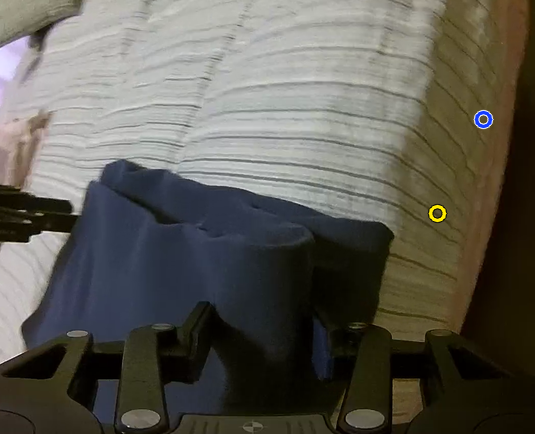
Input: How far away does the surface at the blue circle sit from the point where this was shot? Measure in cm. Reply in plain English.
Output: Approximately 27.0 centimetres.
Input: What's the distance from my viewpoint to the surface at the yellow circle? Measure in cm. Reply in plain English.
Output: The camera is 23.1 centimetres from the surface at the yellow circle.
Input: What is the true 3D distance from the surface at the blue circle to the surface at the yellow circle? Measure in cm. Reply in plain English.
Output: 10.9 centimetres or so.
